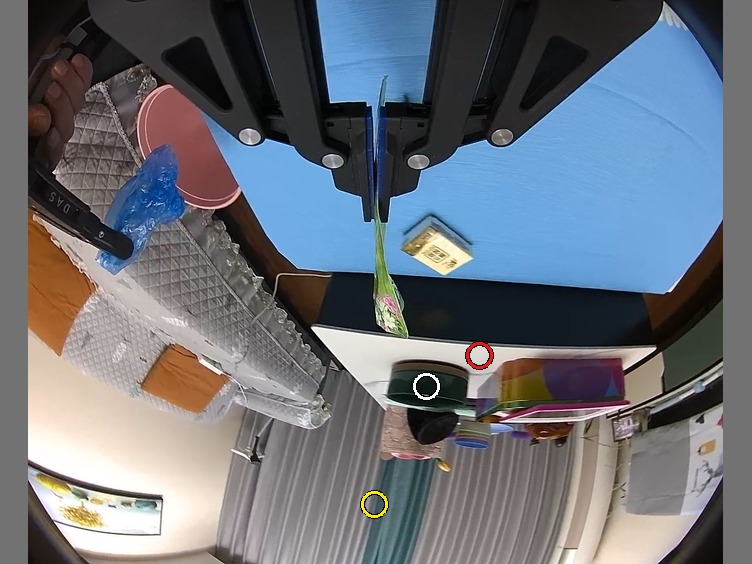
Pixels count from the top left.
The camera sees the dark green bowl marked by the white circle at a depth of 38 centimeters.
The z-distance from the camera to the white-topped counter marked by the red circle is 36 centimeters.
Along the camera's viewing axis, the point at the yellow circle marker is 151 centimeters out.
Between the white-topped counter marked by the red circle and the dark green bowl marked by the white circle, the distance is 9 centimeters.
